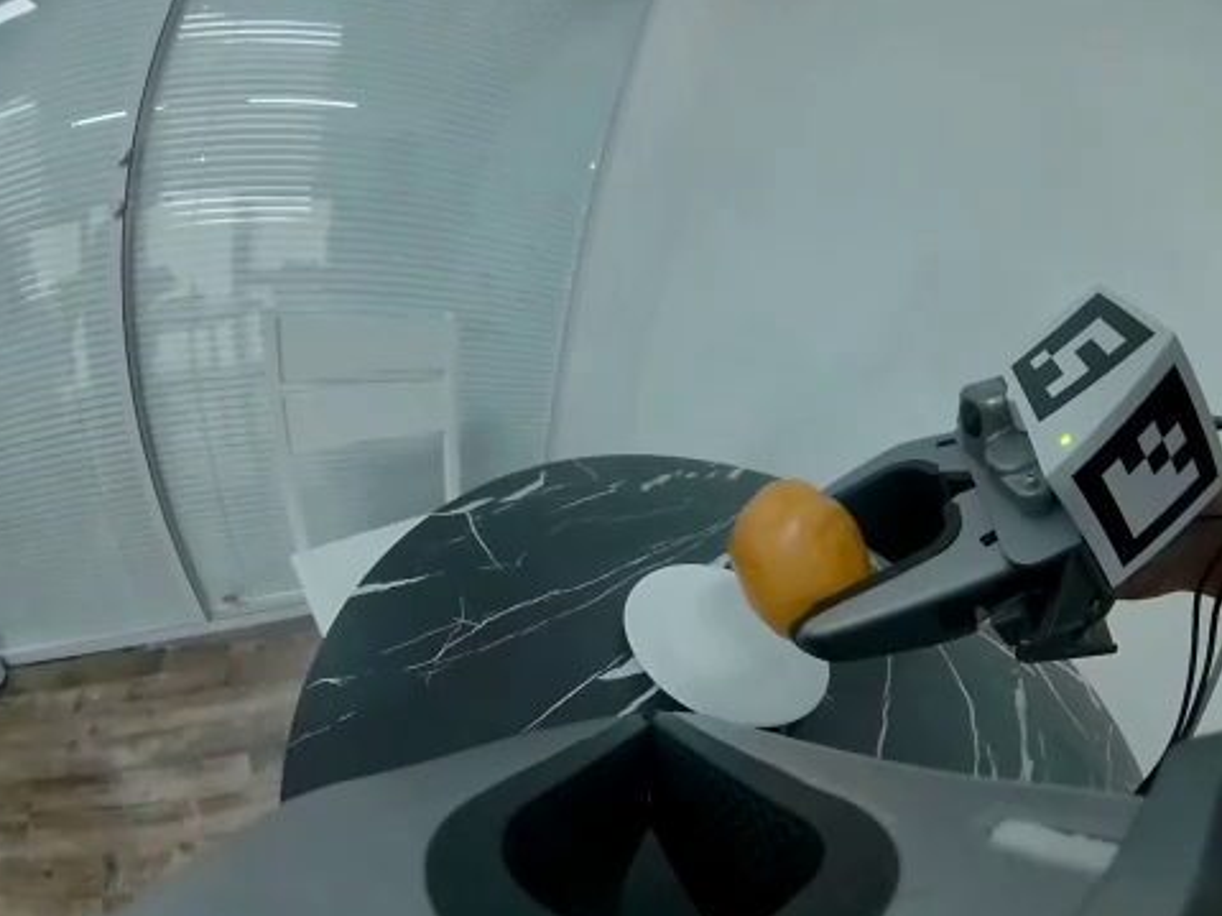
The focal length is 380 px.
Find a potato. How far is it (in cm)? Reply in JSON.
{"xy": [797, 552], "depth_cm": 16.8}
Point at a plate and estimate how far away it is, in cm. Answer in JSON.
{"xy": [705, 641], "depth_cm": 26.5}
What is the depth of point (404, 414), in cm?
65.9
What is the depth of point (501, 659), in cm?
21.3
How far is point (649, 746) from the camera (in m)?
0.10
